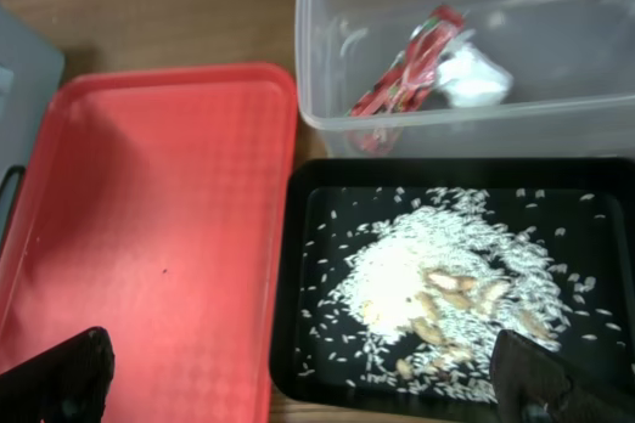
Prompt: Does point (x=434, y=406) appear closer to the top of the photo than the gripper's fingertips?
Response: No.

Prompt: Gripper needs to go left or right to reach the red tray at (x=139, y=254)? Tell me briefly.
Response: Should be left.

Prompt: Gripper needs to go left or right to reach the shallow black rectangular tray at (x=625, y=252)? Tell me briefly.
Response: Should be right.

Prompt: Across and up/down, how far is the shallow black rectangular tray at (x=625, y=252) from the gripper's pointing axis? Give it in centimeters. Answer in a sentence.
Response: Move the gripper 24.0 centimetres right and 8.3 centimetres down.

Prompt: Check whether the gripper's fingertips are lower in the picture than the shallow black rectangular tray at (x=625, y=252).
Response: Yes.

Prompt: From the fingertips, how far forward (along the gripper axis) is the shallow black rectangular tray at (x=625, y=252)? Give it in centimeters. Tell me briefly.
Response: 18.0 centimetres in the pointing direction.

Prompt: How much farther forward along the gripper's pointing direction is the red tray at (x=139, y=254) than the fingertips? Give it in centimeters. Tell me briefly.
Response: Approximately 25.0 centimetres.

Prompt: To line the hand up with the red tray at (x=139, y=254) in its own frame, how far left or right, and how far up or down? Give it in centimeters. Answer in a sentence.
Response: Aligning the claw with the red tray at (x=139, y=254) in the gripper's own frame takes 15.7 centimetres left and 13.1 centimetres down.

